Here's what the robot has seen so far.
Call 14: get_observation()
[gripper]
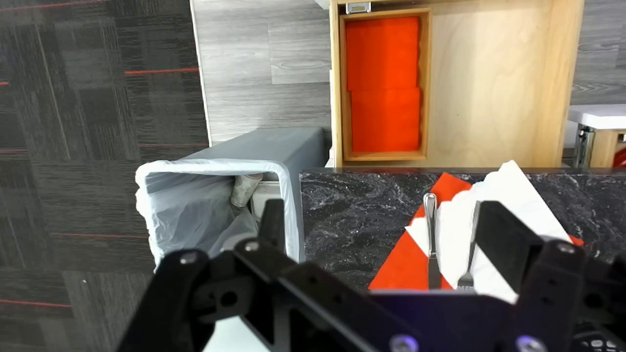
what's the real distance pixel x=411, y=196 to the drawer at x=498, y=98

About 26.5 cm apart.

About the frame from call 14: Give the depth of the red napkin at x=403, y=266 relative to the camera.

Somewhere near 62.4 cm.

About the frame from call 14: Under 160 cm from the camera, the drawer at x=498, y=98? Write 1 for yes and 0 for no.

1

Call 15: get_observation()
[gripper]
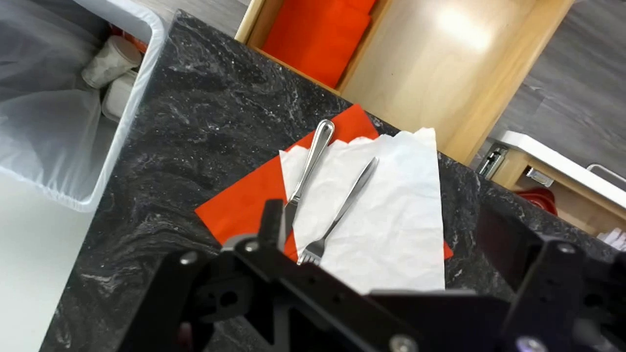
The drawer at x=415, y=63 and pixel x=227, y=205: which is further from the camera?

The drawer at x=415, y=63 is the more distant one.

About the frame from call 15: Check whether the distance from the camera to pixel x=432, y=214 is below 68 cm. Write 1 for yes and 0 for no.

1

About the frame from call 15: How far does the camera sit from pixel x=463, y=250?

I'd say 48.3 cm.

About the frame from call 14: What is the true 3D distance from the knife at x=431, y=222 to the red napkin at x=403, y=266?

Somewhere around 9.4 cm.

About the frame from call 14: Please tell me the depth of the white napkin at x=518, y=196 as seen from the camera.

About 55.4 cm.

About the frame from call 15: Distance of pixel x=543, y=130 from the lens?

About 132.5 cm from the camera.

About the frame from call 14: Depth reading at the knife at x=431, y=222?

The depth is 59.0 cm.

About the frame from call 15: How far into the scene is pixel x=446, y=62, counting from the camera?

The camera is 57.1 cm from pixel x=446, y=62.

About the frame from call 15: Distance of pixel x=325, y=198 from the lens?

The camera is 46.4 cm from pixel x=325, y=198.

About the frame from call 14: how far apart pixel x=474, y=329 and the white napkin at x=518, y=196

I get 54.5 cm.

